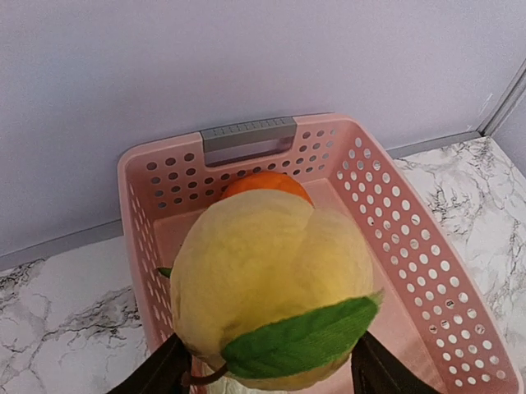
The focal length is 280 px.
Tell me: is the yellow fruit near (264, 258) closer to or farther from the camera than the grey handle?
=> closer
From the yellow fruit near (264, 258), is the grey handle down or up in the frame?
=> up
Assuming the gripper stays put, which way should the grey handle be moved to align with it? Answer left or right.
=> right
